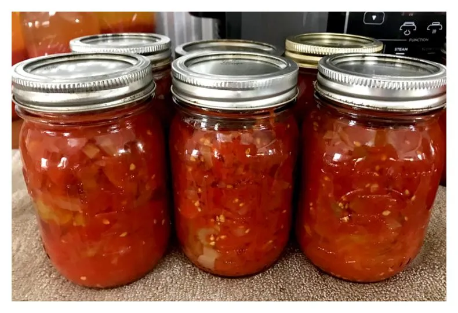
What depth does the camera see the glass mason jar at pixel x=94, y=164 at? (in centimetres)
32.6

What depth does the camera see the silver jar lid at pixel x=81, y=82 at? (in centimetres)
30.9

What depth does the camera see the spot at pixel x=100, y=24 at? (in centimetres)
46.7

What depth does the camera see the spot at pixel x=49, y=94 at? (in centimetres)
31.1

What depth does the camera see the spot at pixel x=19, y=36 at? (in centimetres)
45.8

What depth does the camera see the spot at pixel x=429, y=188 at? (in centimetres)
34.4

